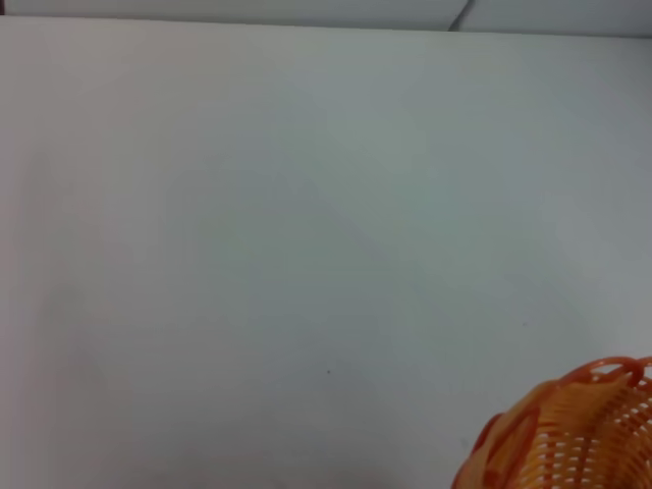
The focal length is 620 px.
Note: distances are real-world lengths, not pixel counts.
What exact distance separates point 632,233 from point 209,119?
0.313m

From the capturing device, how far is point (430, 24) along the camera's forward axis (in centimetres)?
51.1

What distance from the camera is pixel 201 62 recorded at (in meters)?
0.434

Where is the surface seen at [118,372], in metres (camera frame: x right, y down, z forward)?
(-0.109, 0.064, 0.332)

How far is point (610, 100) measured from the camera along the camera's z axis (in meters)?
0.519

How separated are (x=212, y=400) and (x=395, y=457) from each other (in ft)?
0.348

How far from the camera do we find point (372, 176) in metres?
0.427

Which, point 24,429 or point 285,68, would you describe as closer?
point 24,429

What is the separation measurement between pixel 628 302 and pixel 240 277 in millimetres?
266

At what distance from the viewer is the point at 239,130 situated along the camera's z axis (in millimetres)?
417

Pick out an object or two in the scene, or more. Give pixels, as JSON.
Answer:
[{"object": "basket", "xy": [569, 438]}]

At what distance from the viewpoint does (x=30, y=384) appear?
0.319 meters

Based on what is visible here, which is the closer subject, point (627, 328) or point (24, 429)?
point (24, 429)

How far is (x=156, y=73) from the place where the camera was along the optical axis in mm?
421

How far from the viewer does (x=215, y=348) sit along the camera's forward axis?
35.0cm

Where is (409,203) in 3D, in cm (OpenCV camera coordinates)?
(5.7, -3.3, 42.5)

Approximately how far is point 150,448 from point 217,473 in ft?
0.119
